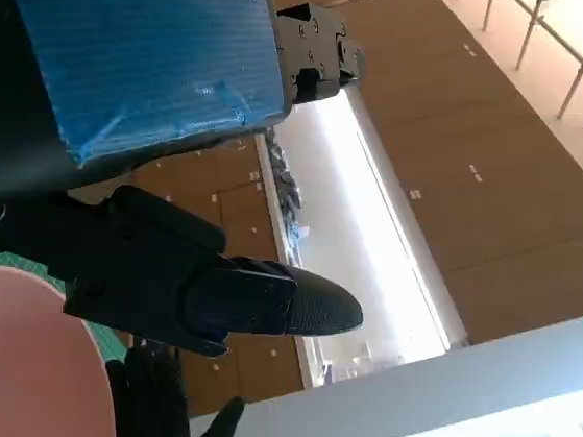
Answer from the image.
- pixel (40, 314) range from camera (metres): 0.30
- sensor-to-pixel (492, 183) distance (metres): 1.97
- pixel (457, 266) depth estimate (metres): 1.77
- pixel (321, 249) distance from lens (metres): 2.25
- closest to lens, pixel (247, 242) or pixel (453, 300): pixel (453, 300)
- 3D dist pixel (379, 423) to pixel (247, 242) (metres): 1.31
